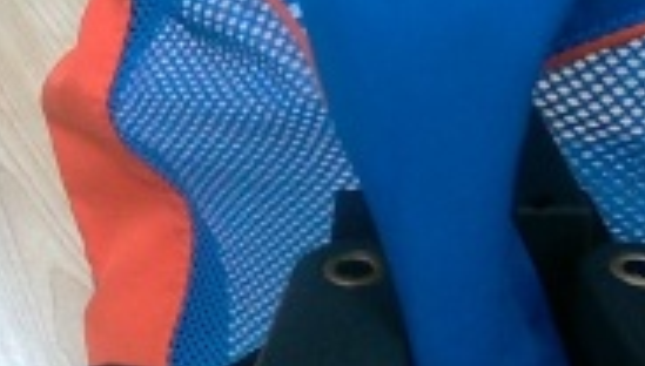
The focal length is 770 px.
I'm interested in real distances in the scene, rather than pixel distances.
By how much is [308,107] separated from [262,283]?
1.10 inches

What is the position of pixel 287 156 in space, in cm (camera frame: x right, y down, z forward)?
(-0.5, -0.4, 11.5)

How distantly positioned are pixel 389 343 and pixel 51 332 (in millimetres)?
296

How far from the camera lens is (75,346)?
33.1 centimetres

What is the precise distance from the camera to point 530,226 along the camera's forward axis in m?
0.080

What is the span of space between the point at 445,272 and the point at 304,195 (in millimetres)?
47

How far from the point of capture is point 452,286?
2.79 inches

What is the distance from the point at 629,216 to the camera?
10.9cm

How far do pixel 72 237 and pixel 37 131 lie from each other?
0.190ft

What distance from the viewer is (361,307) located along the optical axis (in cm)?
7.1

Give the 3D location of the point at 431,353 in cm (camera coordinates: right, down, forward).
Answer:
(1.0, 1.5, 6.9)

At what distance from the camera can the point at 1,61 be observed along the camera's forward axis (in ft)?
1.267

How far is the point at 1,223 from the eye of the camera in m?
0.352

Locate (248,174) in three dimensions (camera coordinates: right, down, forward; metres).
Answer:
(-0.011, -0.002, 0.118)

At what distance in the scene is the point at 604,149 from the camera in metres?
0.109

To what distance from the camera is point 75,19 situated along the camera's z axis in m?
0.398
